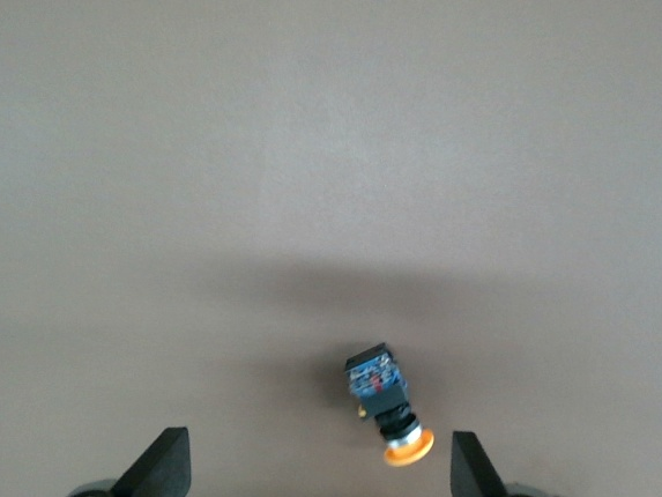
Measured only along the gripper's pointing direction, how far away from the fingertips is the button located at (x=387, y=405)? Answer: I'd say 5.4 in.
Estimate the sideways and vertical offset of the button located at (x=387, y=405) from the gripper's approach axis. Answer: You'd move 1.4 in to the right and 1.7 in down.
